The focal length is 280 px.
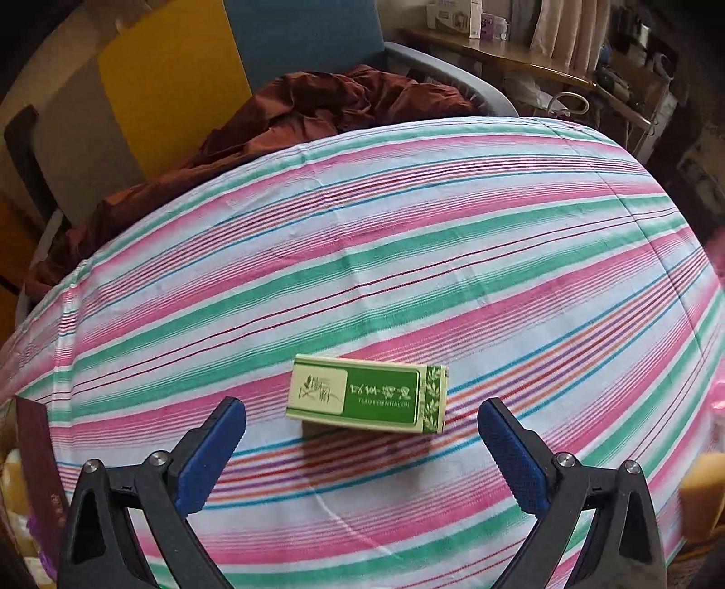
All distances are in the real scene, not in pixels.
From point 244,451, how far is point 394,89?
529mm

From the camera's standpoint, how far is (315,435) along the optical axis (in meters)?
0.138

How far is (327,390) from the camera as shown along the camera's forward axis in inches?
4.72

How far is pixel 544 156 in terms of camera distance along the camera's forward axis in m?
0.223

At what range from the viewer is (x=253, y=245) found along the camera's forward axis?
0.635ft

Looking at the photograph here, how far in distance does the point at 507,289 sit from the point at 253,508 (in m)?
0.205

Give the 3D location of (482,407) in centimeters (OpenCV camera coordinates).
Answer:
(5.1, 3.8, 10.4)

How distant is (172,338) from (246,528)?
13.7 centimetres

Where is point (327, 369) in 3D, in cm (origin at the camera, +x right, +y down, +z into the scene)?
(-1.5, 2.4, 12.3)

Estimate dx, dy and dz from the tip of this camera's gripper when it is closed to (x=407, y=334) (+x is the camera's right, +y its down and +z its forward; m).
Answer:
(0.026, -0.027, 0.029)

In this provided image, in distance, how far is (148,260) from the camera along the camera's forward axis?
0.201 meters

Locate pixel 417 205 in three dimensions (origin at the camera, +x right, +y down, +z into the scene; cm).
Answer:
(4.3, -8.5, 19.7)

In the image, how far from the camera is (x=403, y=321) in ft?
0.529

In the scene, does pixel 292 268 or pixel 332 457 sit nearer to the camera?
pixel 332 457

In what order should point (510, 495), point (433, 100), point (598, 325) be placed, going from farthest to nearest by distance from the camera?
point (433, 100), point (598, 325), point (510, 495)

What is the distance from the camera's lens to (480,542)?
0.103 meters

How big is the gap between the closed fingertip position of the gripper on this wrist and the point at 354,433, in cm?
2.6

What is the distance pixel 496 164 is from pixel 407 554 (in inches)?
12.28

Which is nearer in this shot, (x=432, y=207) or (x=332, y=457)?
(x=332, y=457)

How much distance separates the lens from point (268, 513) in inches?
4.70

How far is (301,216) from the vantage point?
0.201 metres

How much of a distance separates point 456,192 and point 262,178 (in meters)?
0.173

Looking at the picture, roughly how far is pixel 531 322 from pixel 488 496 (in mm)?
108

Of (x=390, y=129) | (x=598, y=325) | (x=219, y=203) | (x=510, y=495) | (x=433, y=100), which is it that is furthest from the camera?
(x=433, y=100)

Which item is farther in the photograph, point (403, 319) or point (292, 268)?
point (292, 268)

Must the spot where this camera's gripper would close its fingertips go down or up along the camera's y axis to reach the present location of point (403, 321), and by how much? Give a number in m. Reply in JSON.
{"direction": "up", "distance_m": 0.034}

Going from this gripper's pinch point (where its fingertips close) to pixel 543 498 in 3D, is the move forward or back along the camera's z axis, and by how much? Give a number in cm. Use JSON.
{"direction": "back", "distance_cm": 7.5}
